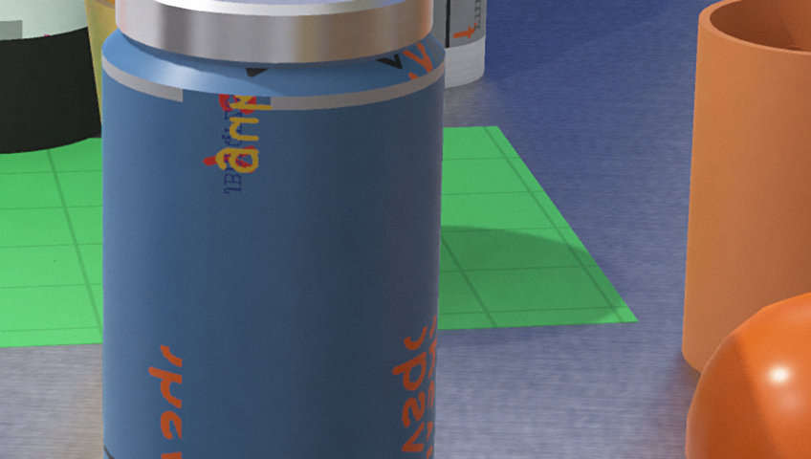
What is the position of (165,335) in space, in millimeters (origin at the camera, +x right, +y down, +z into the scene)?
(-56, 25, 820)

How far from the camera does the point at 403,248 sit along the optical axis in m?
0.821

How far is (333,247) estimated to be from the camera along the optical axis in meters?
0.808

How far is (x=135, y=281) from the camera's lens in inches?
32.39

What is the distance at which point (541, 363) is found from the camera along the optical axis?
101.1cm

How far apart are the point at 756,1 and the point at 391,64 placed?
0.236 metres

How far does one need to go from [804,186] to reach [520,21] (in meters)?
0.418

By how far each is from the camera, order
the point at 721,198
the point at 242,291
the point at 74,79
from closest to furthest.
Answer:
the point at 242,291 → the point at 721,198 → the point at 74,79

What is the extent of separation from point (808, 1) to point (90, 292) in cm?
23.1

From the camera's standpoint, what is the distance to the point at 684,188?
3.851ft

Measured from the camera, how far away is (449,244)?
3.646 feet

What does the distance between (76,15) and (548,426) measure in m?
0.302

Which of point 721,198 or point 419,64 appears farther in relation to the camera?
point 721,198

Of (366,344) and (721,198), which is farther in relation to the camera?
(721,198)

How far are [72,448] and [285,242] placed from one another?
6.24 inches

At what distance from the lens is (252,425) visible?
0.819 m

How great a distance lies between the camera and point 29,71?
118.6 cm

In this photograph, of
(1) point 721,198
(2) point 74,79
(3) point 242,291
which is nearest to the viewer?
(3) point 242,291

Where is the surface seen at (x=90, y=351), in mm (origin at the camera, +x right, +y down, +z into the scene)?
(-91, 35, 1012)

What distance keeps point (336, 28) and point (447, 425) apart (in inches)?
7.74

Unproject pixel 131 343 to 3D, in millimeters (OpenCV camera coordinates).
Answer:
(-64, 27, 829)

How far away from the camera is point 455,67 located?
4.213ft
